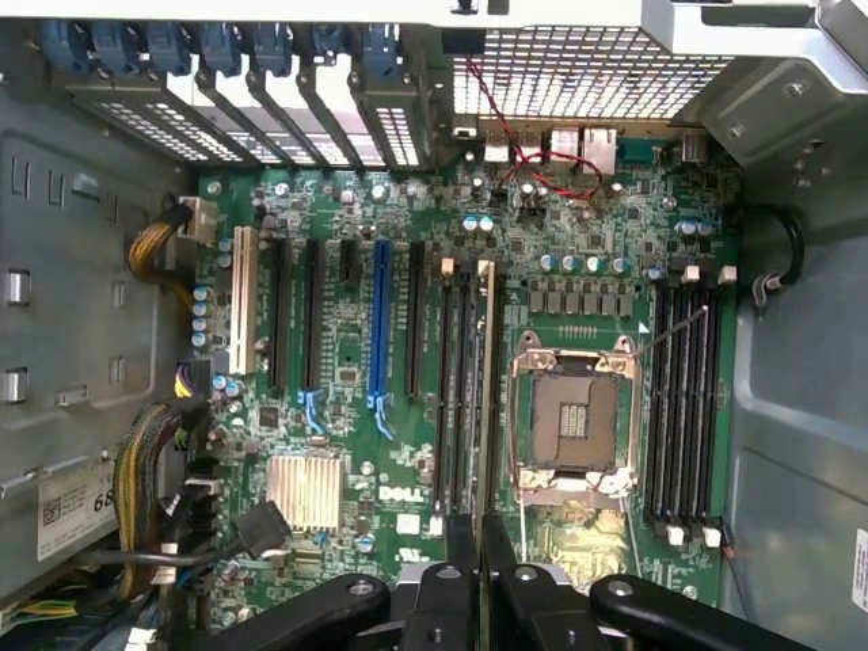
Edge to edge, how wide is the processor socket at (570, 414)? approximately 3.0 inches
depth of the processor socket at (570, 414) approximately 12.4 inches
